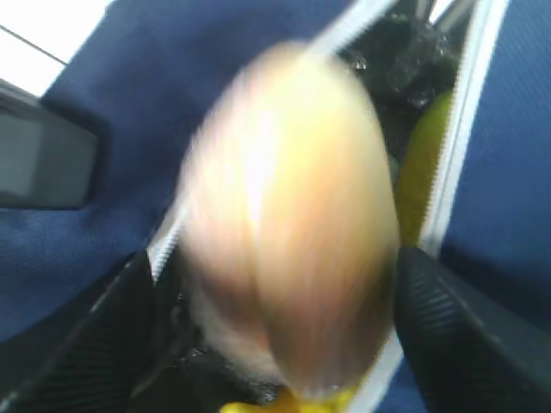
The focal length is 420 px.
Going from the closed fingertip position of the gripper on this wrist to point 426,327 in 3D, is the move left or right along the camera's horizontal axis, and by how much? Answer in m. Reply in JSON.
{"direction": "right", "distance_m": 0.036}

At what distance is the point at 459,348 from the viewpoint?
0.277 ft

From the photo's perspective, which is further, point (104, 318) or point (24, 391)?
point (104, 318)

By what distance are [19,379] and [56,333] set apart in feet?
0.049

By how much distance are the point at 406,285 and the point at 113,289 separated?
0.072 meters

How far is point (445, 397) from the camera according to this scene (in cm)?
9.1

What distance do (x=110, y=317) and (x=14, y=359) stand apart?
23 millimetres

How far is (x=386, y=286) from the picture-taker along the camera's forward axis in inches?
5.18

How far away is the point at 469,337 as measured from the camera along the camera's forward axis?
0.080 metres

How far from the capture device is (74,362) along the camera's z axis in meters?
0.075

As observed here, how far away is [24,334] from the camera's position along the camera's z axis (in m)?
0.077

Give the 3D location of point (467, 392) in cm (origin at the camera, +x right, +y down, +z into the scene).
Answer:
(3.6, 3.9, 8.1)

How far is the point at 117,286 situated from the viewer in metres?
0.095

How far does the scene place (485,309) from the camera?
0.086 meters

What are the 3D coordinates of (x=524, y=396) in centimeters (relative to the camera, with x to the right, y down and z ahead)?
(3.7, 3.0, 6.3)

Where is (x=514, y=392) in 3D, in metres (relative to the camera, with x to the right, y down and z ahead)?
(0.036, 0.031, 0.065)

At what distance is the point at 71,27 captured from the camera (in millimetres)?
524

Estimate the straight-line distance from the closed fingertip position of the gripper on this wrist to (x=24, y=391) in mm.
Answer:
70

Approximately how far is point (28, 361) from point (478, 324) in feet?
0.258

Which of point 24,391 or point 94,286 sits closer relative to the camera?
point 24,391

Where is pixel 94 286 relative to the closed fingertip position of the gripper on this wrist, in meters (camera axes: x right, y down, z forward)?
(-0.040, -0.004, -0.026)
